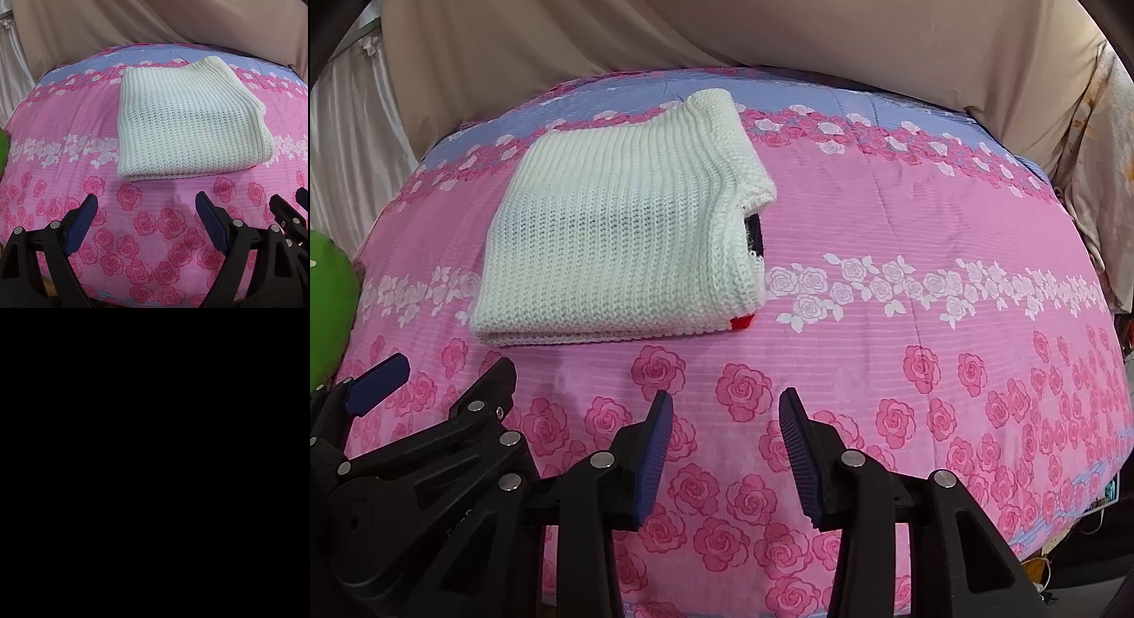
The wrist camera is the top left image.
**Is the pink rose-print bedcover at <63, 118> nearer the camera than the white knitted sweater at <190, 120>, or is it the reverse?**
white knitted sweater

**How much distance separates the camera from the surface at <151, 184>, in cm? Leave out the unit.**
19.7

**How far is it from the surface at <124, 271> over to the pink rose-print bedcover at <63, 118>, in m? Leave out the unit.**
0.328

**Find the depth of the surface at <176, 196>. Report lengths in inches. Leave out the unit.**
7.3

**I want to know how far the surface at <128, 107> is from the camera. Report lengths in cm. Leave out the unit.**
19.8

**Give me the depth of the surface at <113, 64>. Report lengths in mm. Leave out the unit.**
405

